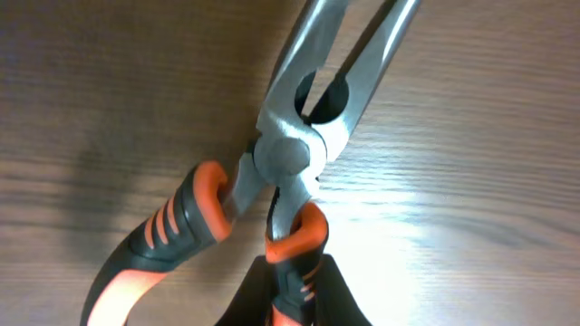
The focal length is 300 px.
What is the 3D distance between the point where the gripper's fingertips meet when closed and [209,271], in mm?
49

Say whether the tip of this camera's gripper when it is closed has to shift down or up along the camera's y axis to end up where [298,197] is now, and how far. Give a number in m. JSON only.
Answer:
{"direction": "up", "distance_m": 0.026}

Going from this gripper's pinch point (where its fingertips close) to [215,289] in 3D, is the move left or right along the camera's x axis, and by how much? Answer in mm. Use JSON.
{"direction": "left", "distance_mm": 33}

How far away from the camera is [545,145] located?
113mm

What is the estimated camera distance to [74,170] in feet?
0.331

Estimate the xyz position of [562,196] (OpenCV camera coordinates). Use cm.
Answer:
(11.8, 1.5, 12.6)

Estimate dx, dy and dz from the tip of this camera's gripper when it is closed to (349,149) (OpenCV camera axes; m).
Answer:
(0.023, -0.039, 0.012)

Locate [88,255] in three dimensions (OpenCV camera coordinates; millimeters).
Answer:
(-81, 38, 118)

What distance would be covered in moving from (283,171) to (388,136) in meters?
0.051

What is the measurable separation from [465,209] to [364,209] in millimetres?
44

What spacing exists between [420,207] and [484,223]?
1.31 inches

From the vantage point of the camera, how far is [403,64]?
9.4 cm

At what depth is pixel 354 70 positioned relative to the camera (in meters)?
0.067

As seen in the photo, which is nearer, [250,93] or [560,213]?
[250,93]

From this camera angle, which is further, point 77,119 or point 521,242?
point 521,242

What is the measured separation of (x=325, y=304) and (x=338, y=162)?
0.184 ft

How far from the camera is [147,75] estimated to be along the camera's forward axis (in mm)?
89

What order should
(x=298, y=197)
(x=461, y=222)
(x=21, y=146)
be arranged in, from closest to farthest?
(x=298, y=197)
(x=21, y=146)
(x=461, y=222)

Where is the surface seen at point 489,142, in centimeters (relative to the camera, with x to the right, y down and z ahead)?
(7.6, -0.7, 11.0)

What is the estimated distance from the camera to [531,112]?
0.106m

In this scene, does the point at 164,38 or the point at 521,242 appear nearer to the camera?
the point at 164,38

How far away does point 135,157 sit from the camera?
0.330 feet

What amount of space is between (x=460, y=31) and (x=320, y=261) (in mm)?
82

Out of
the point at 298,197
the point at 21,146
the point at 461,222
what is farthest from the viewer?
the point at 461,222

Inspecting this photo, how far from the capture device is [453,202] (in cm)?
12.2

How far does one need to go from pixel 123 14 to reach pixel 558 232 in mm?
194

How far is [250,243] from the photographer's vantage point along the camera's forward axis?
0.122 meters
